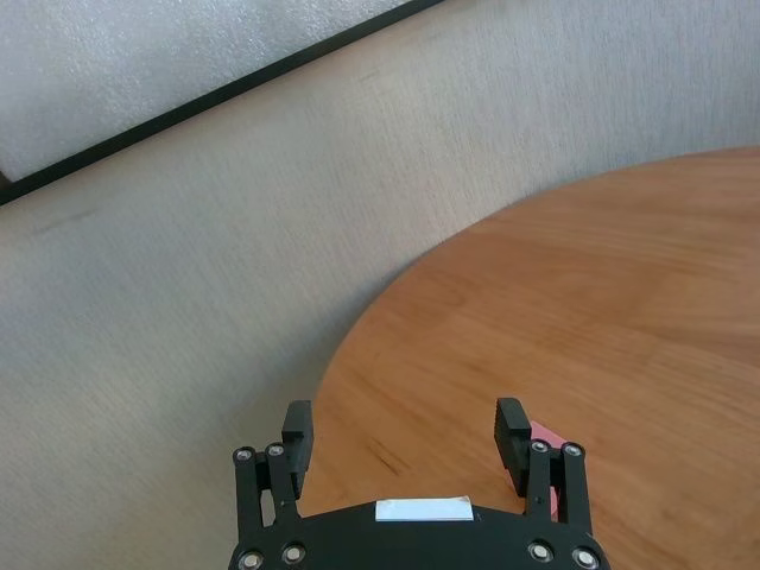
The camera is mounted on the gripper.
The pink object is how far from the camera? 0.266 m.
